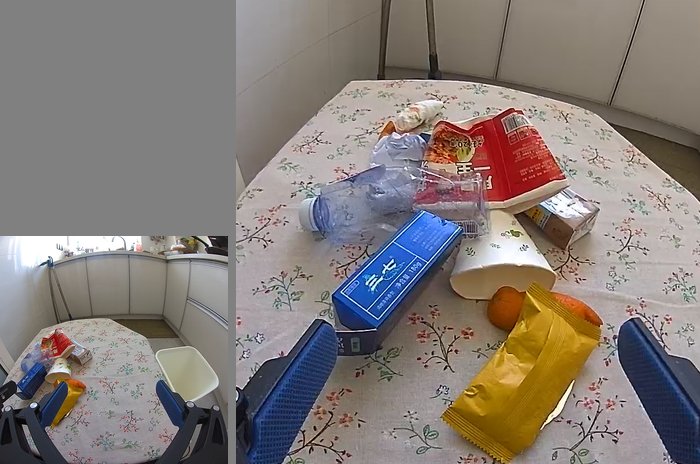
how far away is the point at <334, 165> from the camera in this shot
Reply in plain English. Answer: Looks like 39.9 centimeters.
the point at <315, 93> or the yellow wrapper near <525, 382> nearer to camera
Reply in plain English. Answer: The yellow wrapper near <525, 382>, it seems.
Out of the point at <663, 201> and the point at <675, 301>, which is closer in? Reply in plain English. Answer: The point at <675, 301> is closer.
